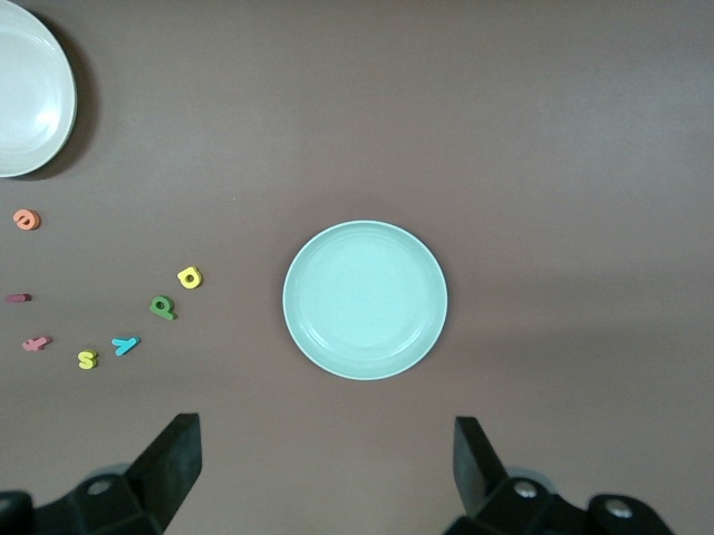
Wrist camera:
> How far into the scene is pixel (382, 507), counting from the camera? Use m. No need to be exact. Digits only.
0.60
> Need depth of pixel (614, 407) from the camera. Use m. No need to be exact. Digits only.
0.56
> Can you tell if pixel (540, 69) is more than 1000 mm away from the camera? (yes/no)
no
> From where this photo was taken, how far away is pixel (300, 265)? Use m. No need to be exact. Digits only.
0.53
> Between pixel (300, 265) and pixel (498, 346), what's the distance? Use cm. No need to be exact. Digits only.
27
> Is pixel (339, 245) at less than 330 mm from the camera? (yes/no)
no
